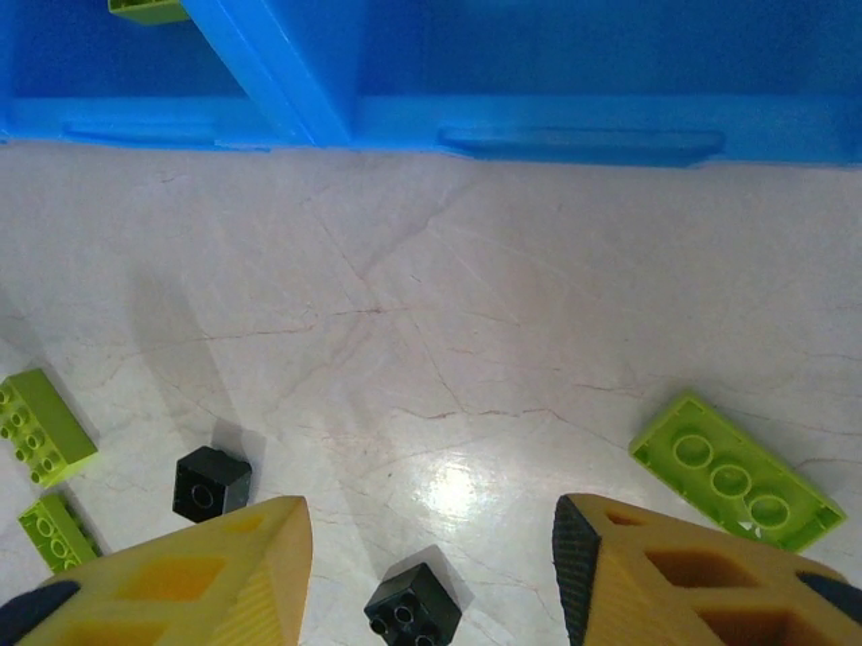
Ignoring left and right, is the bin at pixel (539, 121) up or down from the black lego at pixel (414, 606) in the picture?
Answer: up
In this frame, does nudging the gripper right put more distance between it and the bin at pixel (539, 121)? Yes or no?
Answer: No.
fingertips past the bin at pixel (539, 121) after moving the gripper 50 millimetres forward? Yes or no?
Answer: No.
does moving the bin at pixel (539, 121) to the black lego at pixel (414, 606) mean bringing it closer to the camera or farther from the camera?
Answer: farther
